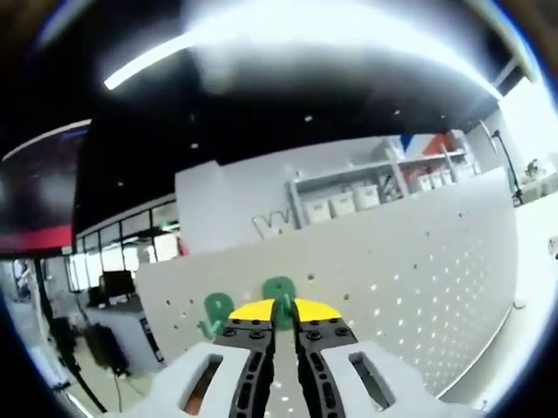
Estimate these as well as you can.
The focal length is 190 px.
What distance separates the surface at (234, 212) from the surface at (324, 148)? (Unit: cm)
176.9cm.
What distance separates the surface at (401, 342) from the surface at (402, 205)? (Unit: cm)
14.2cm.
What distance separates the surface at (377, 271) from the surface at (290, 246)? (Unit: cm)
8.0cm.
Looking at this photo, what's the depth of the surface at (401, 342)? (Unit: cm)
12.5cm.
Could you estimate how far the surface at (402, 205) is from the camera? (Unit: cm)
15.0cm.
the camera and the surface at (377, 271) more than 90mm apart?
Yes.
